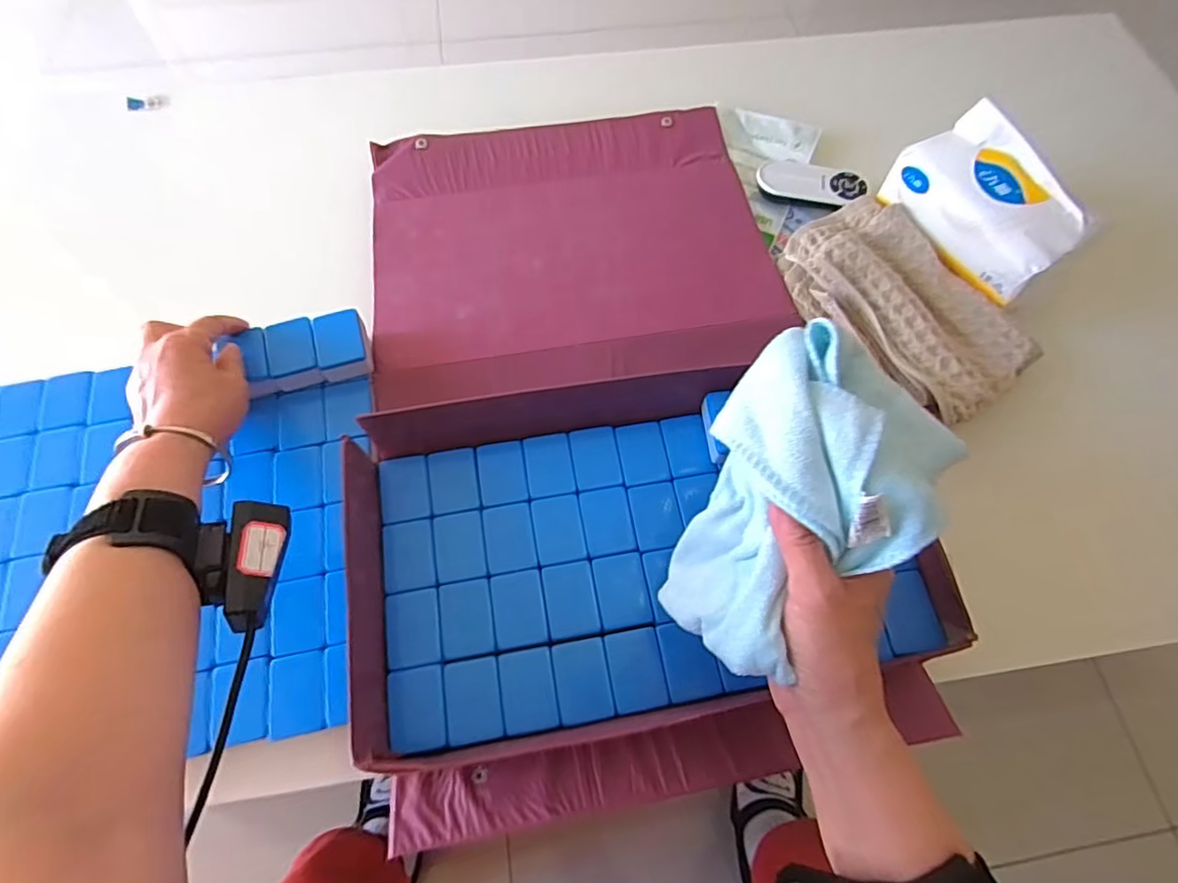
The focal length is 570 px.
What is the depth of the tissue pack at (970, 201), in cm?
51.2
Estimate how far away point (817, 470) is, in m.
0.257
